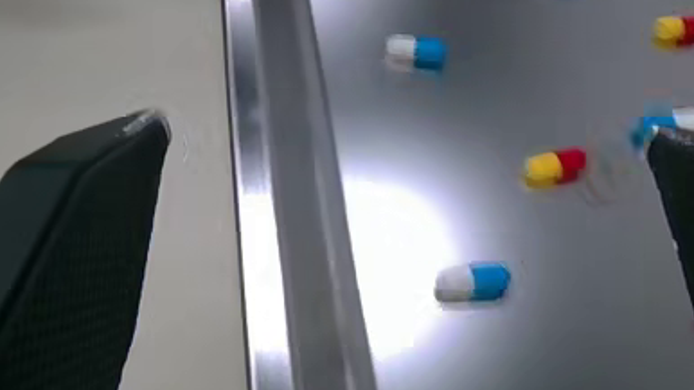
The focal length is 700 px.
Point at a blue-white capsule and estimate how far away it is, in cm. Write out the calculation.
Position in the image: (421, 53)
Opposite edges: (385, 48), (444, 55)
Size in pixels = √((444 − 385)² + (55 − 48)²) = 59 px
True size ≈ 2.2 cm
Depth = focal length × true size ÷ size in pixels = 700 × 2.2 ÷ 59 = 26.1 cm
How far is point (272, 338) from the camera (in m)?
0.169
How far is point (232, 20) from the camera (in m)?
0.231
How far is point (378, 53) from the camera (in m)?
0.263
